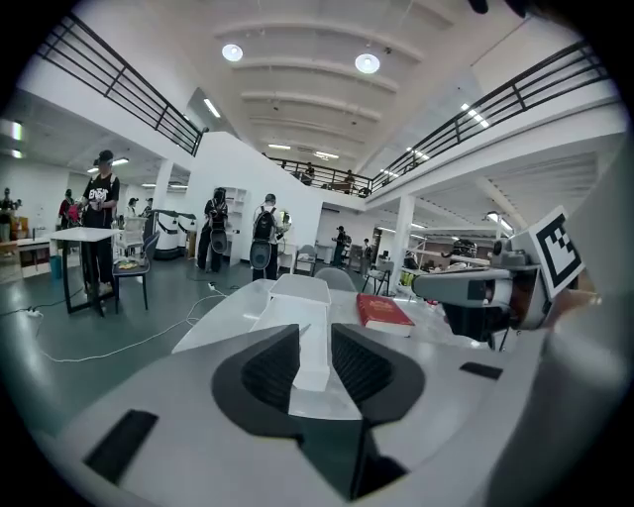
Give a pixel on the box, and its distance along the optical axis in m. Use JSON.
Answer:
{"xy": [300, 292], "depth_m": 0.485}

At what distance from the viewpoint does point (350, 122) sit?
14.444 ft

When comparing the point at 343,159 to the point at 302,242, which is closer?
the point at 302,242

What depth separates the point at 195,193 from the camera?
3.034 metres

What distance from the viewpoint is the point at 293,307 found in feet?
1.481

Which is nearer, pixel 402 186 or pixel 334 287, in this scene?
pixel 334 287

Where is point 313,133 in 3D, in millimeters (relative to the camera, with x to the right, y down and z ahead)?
(-100, -5032, 5287)

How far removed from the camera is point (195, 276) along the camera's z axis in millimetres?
2124

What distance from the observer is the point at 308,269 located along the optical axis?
12.434 feet

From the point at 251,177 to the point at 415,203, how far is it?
13.390 ft

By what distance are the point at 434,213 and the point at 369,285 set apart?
113.98 inches

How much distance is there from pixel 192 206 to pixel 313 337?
4.338m

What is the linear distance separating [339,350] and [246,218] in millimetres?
3791

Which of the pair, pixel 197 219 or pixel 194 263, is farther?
pixel 197 219

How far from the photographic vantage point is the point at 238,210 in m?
3.271

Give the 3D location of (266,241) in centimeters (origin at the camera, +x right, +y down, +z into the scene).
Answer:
(-75.3, -18.4, 223.5)

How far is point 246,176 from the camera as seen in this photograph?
3.228 m

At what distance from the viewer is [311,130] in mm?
5108
